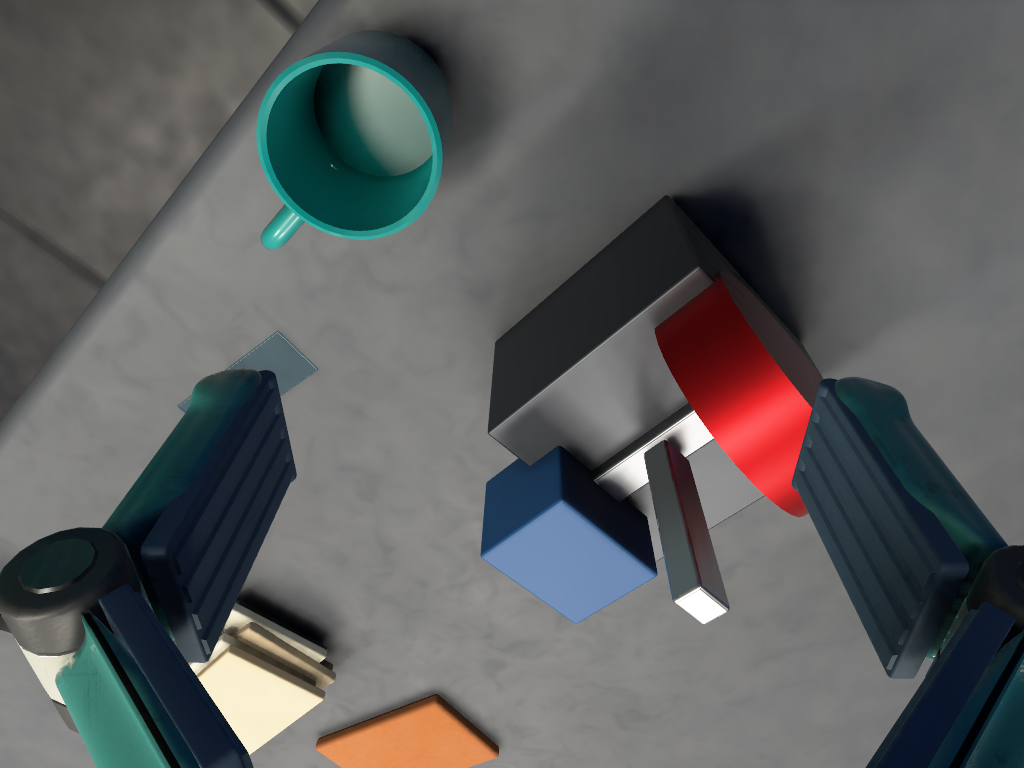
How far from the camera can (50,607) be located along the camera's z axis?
8.5 centimetres

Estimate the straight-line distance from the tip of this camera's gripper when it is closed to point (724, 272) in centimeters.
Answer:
21.8

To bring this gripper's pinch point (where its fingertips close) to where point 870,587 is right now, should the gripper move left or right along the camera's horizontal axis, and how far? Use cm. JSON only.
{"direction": "right", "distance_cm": 4.8}

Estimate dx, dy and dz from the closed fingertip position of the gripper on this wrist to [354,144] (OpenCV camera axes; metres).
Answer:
(-0.085, -0.128, 0.228)

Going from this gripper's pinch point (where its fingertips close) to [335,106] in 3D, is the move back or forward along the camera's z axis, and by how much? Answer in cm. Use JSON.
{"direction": "forward", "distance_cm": 21.8}

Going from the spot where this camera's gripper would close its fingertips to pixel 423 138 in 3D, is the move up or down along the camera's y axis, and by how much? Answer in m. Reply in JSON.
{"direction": "up", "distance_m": 0.130}

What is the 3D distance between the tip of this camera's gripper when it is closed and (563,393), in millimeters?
208

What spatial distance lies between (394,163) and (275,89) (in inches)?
3.60

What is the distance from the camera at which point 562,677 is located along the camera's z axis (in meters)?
0.614

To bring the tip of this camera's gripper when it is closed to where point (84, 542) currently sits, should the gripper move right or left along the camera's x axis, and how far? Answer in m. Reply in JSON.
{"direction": "left", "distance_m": 0.061}

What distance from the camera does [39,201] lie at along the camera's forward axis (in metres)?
1.228

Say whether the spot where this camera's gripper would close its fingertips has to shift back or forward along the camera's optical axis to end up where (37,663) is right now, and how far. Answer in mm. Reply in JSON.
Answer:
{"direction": "back", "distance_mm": 46}

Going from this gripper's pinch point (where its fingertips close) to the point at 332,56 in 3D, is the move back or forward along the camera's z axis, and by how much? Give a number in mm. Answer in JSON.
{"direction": "forward", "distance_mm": 140}

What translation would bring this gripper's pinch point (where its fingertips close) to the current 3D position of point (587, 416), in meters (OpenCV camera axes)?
(0.031, 0.008, 0.214)

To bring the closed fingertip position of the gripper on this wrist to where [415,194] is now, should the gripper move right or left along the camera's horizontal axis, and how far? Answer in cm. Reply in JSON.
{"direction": "left", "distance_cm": 5.0}

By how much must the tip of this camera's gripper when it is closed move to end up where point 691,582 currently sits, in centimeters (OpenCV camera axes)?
(6.2, 6.7, 13.7)

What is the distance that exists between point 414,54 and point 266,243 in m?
0.108

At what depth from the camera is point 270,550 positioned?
53.7 cm

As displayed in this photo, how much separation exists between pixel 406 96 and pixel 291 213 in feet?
0.276

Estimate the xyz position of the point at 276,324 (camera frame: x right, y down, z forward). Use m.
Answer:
(-0.140, -0.035, 0.430)
